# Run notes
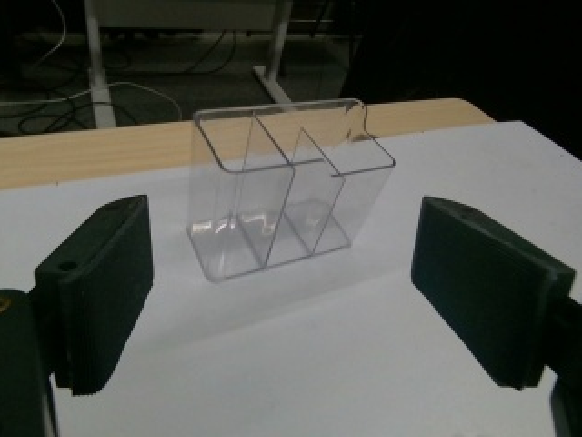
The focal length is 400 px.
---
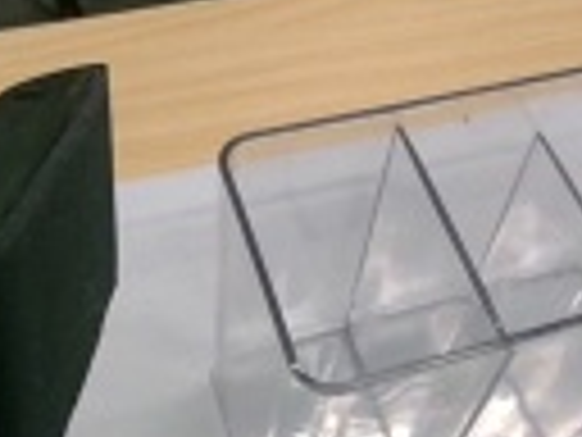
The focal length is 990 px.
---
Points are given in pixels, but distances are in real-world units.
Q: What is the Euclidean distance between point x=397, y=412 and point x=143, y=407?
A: 4.3 inches
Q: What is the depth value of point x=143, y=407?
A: 11.3 inches
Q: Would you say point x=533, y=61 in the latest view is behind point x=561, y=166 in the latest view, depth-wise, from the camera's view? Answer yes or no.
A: yes
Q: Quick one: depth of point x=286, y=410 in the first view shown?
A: 8.9 inches
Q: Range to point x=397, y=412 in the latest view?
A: 7.8 inches
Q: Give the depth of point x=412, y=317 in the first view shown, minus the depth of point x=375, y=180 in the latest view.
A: 2.0 inches
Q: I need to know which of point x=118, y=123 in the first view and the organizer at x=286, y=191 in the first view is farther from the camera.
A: point x=118, y=123 in the first view
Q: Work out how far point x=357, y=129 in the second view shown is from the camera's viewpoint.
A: 8.8 inches
